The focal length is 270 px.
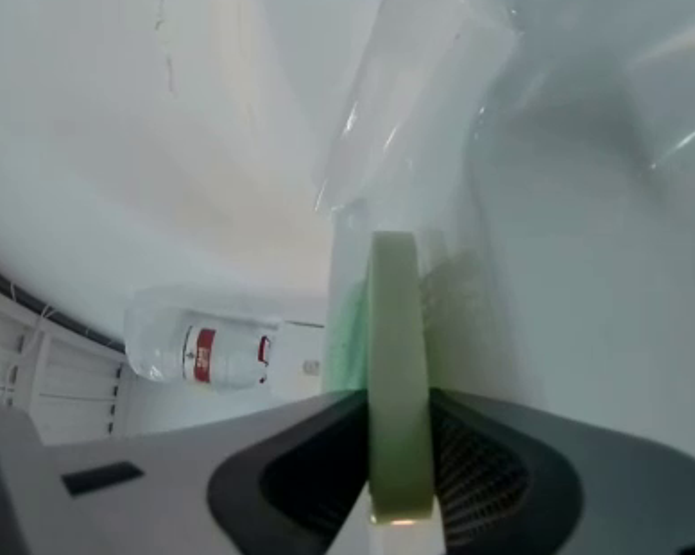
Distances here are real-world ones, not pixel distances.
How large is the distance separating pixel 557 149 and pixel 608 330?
8.8 cm

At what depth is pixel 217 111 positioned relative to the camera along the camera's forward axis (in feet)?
0.87

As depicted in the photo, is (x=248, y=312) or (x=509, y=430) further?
(x=248, y=312)

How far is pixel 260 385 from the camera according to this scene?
40.80 inches

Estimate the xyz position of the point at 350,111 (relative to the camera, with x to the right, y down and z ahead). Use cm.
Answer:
(-0.1, -16.4, 24.1)

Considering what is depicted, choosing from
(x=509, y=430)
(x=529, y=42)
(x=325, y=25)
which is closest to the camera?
(x=509, y=430)

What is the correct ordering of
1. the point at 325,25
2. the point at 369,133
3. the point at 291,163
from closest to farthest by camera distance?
the point at 325,25
the point at 369,133
the point at 291,163

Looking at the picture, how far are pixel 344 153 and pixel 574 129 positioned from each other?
0.743ft

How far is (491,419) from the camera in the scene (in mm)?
76

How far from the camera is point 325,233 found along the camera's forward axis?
0.47 meters

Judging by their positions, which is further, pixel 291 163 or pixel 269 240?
pixel 269 240

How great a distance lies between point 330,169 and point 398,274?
0.767 feet

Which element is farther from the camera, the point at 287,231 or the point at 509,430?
the point at 287,231

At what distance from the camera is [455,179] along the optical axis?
5.92 inches

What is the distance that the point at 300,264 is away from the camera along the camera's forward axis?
592 mm

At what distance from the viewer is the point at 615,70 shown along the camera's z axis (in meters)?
0.07

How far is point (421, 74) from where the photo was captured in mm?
179

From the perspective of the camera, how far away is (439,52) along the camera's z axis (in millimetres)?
157

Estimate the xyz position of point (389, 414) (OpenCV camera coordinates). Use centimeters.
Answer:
(1.5, 5.5, 10.1)

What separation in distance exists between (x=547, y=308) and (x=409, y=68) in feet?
0.68

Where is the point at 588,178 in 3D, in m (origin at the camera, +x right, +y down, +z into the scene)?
(0.107, -0.044, 0.088)

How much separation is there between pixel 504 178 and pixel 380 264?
78 mm

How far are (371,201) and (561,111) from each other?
0.21m
